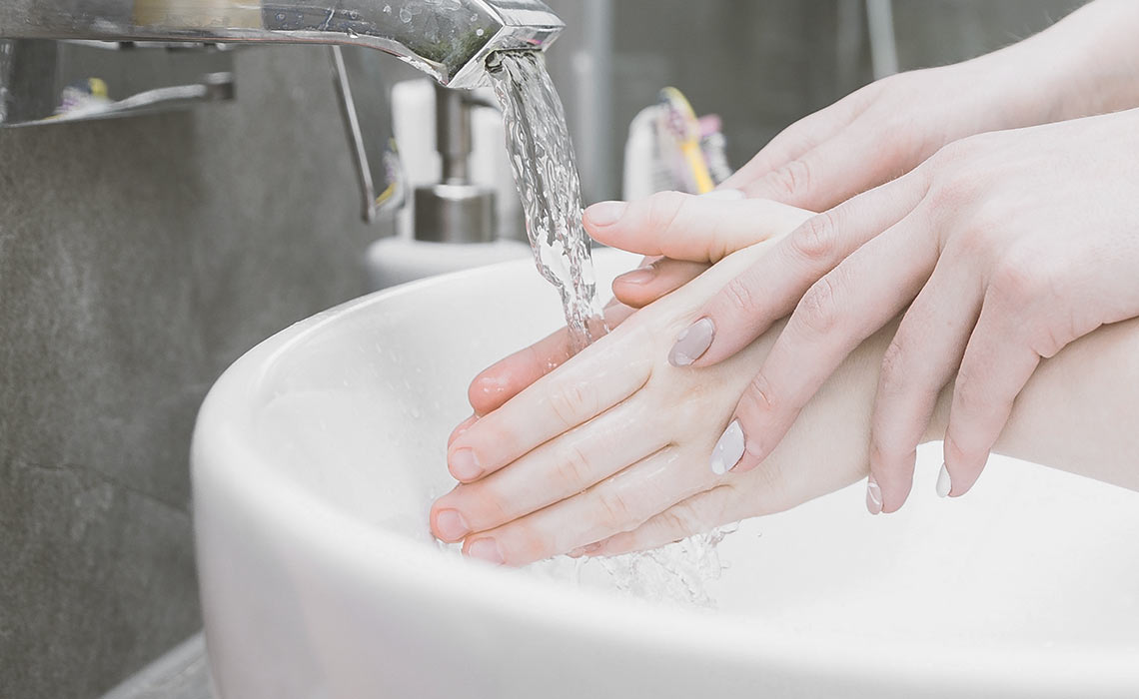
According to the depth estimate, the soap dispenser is 78 cm from the camera.
